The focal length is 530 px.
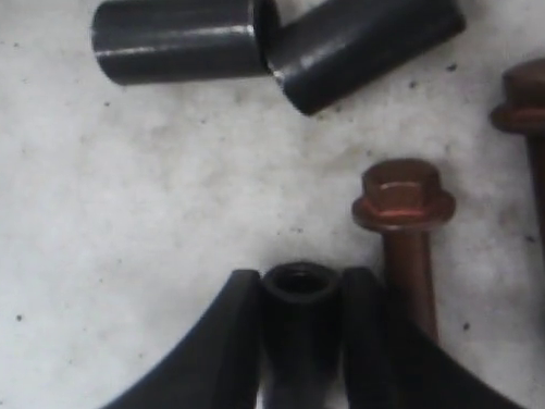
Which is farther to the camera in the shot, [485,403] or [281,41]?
[281,41]

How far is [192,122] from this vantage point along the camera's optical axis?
0.12 m

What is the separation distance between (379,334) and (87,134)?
8.3 centimetres

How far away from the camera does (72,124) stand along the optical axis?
130mm

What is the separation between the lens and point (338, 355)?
0.12m

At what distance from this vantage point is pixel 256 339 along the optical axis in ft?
0.35

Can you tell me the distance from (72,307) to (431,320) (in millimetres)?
94

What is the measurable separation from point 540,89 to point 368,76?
2.9 centimetres

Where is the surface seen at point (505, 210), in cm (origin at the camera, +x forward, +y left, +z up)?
(10.9, -4.8, -0.1)

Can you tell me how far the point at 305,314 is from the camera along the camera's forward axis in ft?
0.35

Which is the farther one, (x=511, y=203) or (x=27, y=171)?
(x=27, y=171)

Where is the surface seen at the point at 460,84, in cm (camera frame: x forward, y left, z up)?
(10.3, -3.7, 2.4)

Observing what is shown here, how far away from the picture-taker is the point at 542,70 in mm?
87

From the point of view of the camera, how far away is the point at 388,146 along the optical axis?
0.364ft

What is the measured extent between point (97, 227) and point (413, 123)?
82mm

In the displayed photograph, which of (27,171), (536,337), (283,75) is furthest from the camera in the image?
(27,171)

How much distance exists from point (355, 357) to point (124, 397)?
0.04 metres

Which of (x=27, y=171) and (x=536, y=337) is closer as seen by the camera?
(x=536, y=337)

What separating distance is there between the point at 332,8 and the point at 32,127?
82mm

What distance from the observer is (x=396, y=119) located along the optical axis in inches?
4.27

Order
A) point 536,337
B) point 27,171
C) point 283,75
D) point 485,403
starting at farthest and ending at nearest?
1. point 27,171
2. point 536,337
3. point 283,75
4. point 485,403

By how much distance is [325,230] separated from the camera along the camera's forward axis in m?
0.12

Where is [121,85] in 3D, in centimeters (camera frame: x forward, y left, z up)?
(11.2, 3.2, 2.5)
